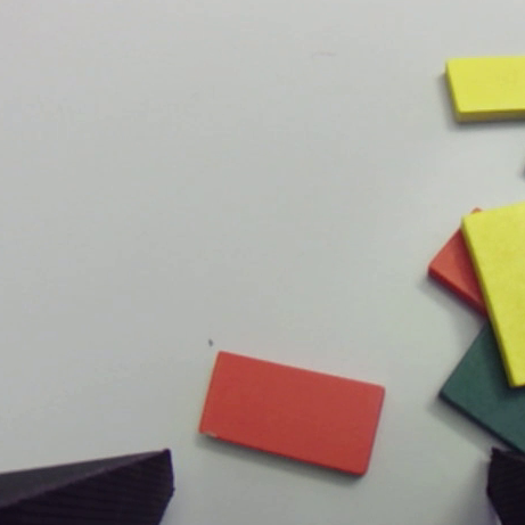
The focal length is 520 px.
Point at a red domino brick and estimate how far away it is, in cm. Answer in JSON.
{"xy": [290, 411], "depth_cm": 12.0}
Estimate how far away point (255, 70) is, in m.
0.15
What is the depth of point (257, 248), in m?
0.14
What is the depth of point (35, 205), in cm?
15.5
